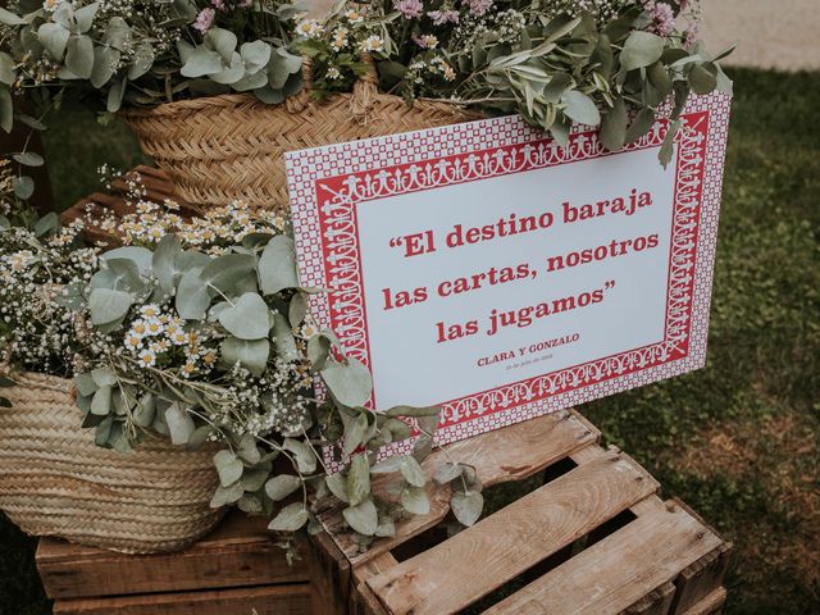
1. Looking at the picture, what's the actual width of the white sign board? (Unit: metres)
0.4
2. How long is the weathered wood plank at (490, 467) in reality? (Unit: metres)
0.3
